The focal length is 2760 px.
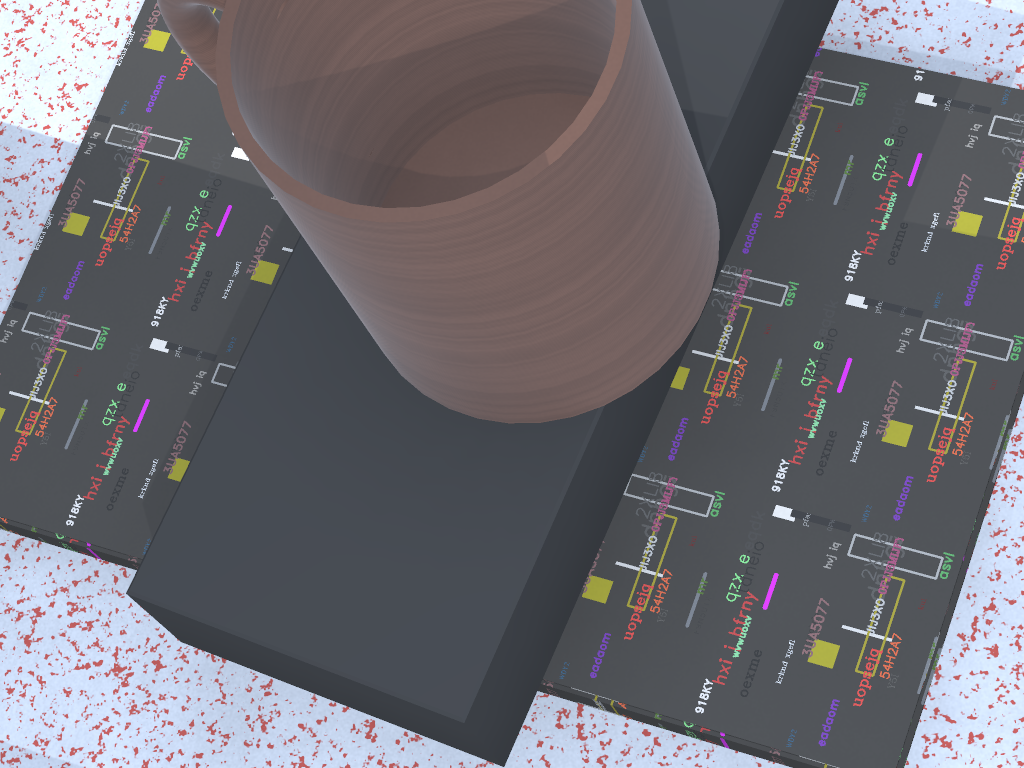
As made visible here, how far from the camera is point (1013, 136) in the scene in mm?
642

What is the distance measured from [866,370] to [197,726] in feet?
0.576

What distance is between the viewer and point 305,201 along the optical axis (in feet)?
1.696

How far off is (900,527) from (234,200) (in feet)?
0.616

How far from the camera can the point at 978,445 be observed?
2.018 ft

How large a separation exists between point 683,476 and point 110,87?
188 mm

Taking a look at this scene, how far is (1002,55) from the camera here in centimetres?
66.2

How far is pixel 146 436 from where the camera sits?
26.17 inches

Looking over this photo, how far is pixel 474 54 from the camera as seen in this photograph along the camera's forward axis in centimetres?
60.9

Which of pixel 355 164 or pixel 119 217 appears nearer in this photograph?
pixel 355 164

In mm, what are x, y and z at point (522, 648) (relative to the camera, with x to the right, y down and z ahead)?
(2, 57, 598)

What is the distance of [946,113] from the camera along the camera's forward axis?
0.648 m

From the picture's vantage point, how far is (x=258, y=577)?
60.2 centimetres

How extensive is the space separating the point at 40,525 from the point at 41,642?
0.092ft

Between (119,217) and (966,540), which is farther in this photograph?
(119,217)

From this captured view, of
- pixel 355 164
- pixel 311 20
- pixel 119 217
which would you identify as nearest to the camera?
pixel 311 20

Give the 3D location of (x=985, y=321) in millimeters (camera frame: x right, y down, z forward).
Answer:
(107, -14, 626)

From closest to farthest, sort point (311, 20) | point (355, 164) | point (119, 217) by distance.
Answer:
point (311, 20) < point (355, 164) < point (119, 217)

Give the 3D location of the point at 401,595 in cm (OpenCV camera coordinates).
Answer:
(-2.4, 4.5, 59.2)

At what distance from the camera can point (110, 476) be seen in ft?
2.175

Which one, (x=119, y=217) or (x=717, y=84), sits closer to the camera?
(x=717, y=84)

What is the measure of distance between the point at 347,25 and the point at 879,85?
0.474 ft

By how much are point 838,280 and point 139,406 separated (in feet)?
0.561
